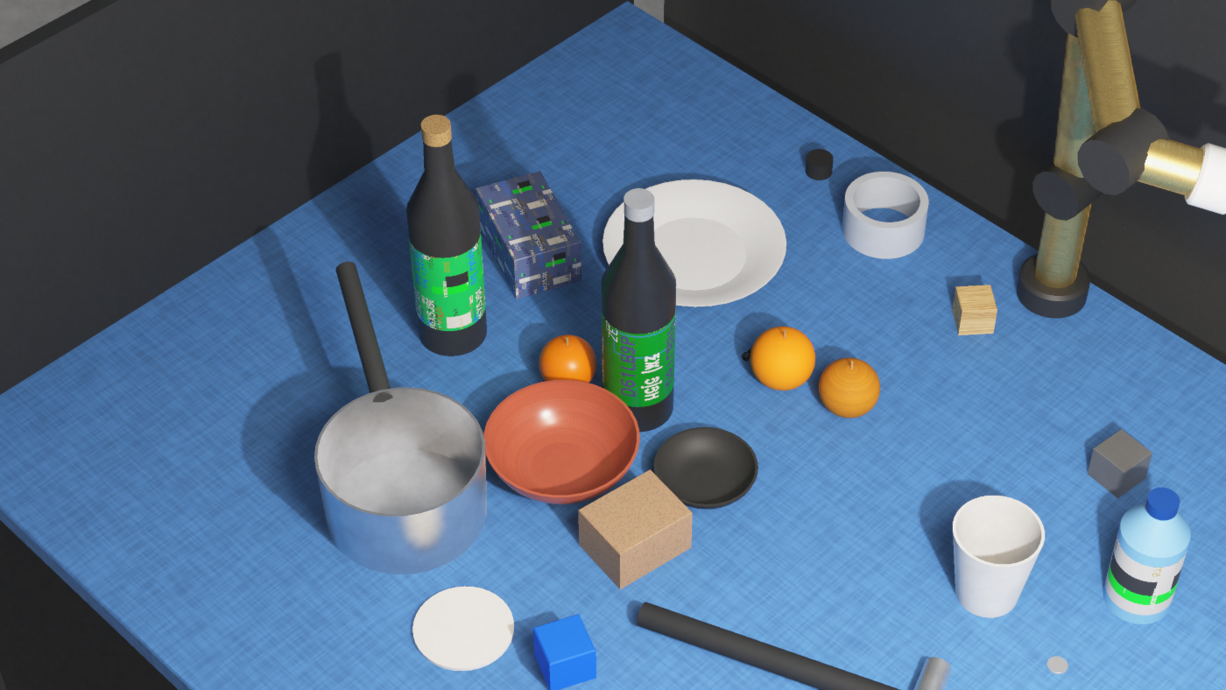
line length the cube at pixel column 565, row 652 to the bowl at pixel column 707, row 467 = 1.0 ft
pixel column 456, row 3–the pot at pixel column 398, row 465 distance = 2.0 ft
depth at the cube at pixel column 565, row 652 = 6.9 ft
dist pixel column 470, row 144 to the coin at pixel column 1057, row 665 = 3.2 ft
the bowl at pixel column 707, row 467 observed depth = 7.6 ft
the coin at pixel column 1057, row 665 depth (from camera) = 7.0 ft
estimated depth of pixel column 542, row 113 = 8.9 ft
